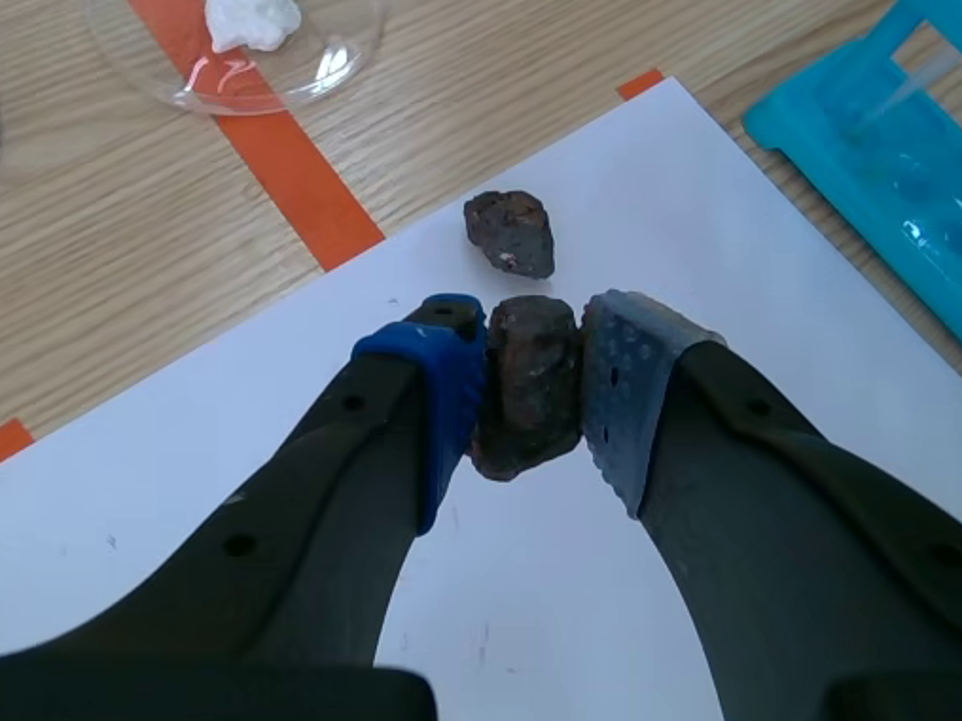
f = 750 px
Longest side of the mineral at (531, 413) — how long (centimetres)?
3.5 cm

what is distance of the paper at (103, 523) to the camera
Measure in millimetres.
169 mm

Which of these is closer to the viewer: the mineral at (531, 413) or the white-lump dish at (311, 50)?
The mineral

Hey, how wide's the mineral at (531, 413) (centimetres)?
1.9 cm

